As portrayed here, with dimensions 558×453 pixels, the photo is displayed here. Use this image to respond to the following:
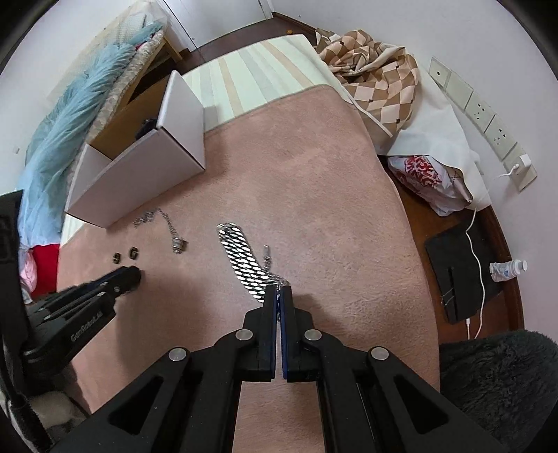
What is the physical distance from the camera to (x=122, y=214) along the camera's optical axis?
0.698 feet

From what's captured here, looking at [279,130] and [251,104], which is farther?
[251,104]

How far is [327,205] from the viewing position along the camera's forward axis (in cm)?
15.4

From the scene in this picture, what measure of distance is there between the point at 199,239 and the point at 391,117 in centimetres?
55.8

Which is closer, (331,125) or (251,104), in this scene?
(331,125)

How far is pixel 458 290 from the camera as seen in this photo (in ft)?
1.385

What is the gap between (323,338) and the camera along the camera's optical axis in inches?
2.96

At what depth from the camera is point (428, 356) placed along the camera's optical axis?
10.4 centimetres

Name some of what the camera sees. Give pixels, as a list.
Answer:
- mesh bracelet [244,258]

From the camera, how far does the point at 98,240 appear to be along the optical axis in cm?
23.0

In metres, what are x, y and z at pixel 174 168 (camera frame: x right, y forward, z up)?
(-0.097, 0.179, 0.065)

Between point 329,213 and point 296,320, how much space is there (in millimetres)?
87

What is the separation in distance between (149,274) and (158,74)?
247.3 centimetres

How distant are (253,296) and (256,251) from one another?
1.31 inches

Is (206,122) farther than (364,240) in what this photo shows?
Yes

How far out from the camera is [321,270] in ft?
0.467

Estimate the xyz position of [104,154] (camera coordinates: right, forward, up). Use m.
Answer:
(-0.267, 0.234, 0.128)

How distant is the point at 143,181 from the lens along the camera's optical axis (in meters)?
0.180
